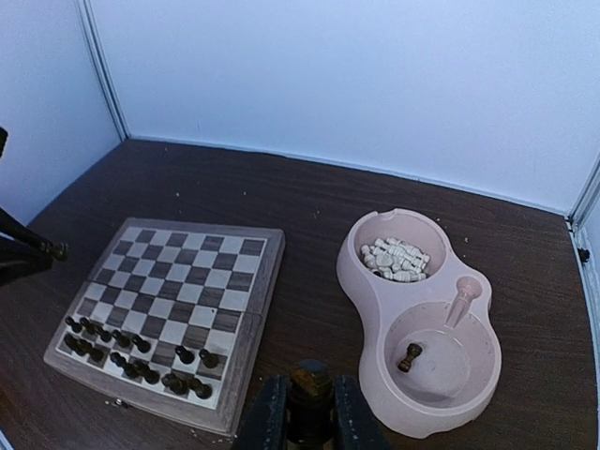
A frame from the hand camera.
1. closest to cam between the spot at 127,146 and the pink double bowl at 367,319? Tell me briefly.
The pink double bowl at 367,319 is closer to the camera.
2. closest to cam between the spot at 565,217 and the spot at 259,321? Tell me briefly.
The spot at 259,321 is closer to the camera.
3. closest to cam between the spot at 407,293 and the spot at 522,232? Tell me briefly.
The spot at 407,293 is closer to the camera.
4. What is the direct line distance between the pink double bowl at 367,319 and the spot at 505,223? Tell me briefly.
roughly 32.1 cm
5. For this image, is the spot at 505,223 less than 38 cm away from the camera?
No
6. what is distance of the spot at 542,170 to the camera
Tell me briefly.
The depth is 48.0 cm.
